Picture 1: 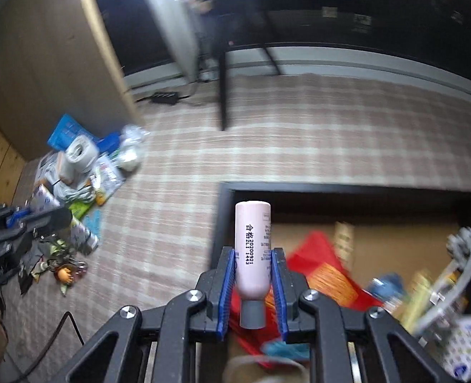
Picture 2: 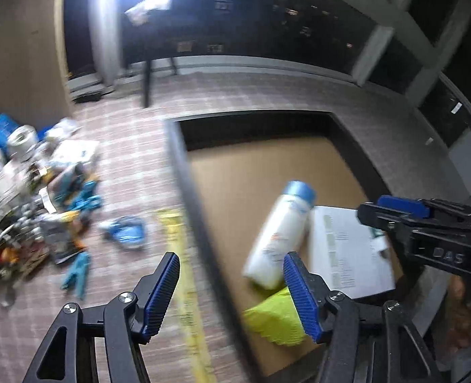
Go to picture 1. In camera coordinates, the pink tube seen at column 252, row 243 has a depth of 104 millimeters.
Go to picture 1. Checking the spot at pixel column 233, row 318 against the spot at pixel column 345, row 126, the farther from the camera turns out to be the spot at pixel column 345, row 126.
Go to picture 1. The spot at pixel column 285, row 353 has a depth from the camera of 133 millimeters.
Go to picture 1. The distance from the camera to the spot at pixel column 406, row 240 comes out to 181 millimeters.
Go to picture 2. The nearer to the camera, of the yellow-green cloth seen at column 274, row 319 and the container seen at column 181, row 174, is the yellow-green cloth.
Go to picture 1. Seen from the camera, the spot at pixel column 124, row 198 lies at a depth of 290 millimeters.
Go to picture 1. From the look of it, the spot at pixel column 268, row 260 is 106 millimeters from the camera.
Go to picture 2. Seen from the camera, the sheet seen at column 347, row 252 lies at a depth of 211 millimeters.
